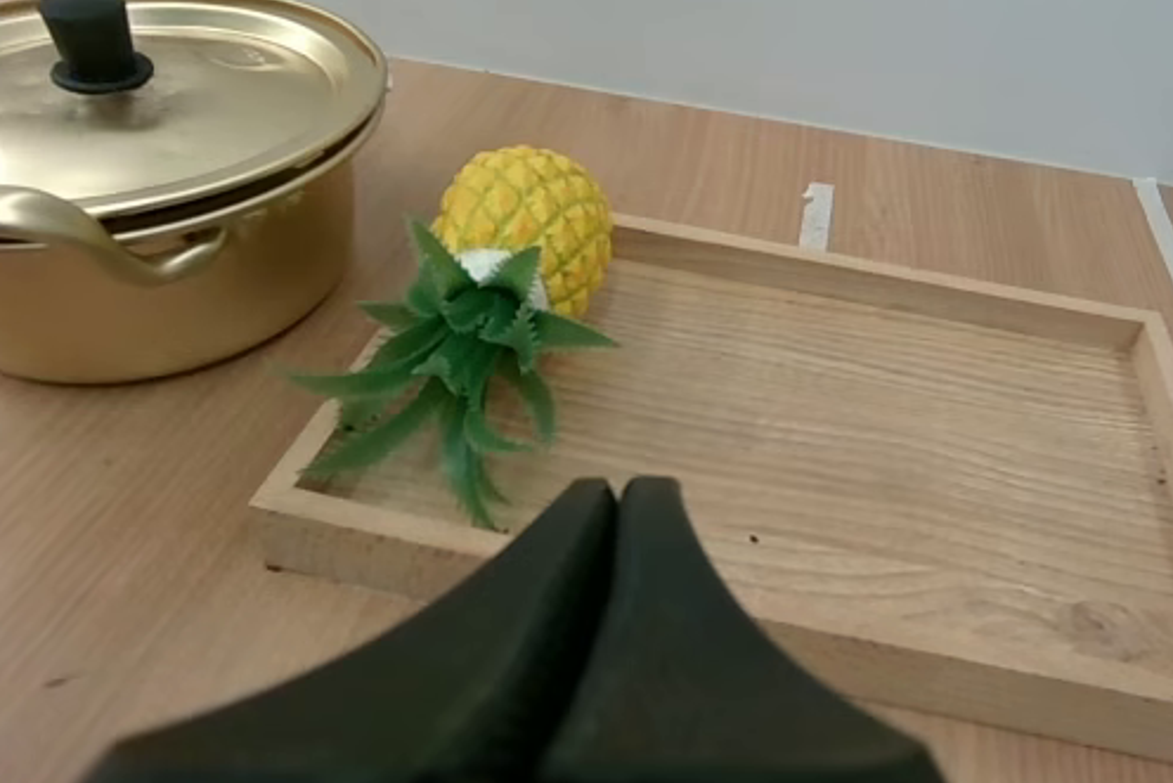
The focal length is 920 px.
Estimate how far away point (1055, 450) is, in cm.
29.6
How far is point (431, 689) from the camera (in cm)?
6.1
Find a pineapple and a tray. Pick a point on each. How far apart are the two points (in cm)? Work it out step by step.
Pineapple: at (526, 221), depth ≈ 27.5 cm
Tray: at (911, 453), depth ≈ 29.0 cm
Offset in the image plane ≈ 13.9 cm
Depth offset = 29.0 - 27.5 = 1.5 cm
Distance = sqrt(offset in the image plane^2 + depth offset^2) = sqrt(13.9^2 + 1.5^2) = 14.0 cm
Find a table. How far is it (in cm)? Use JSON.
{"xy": [107, 476], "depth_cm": 25.9}
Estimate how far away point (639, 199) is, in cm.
40.8
